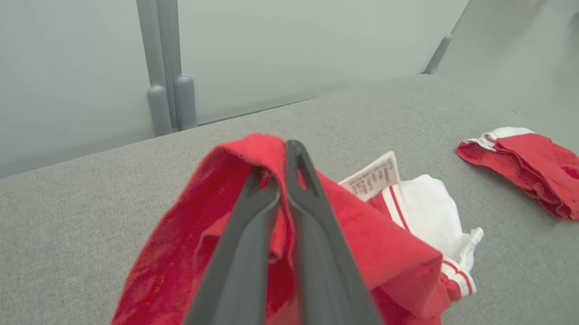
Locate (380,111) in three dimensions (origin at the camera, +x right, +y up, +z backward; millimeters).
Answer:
(149, 85, -514)

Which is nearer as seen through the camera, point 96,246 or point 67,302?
point 67,302

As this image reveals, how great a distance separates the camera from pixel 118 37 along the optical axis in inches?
20.54

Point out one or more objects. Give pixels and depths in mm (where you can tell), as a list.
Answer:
- sleeve (432, 213): 333 mm
- label (375, 176)

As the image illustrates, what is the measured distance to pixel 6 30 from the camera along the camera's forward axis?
0.422m

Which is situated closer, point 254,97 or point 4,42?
point 4,42

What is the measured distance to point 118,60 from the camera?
55.4cm

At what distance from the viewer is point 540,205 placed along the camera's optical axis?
17.27 inches

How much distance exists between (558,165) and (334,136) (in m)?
0.306

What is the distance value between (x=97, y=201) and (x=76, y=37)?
0.341 m

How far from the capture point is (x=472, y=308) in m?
0.325

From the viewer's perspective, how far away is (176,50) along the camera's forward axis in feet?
2.009

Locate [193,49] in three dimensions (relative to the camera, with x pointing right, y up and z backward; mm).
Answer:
(-203, 240, -631)

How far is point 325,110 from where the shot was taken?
0.495 metres

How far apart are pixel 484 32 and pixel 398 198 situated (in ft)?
8.015

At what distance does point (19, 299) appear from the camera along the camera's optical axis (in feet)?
0.812

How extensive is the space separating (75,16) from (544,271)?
0.740 m
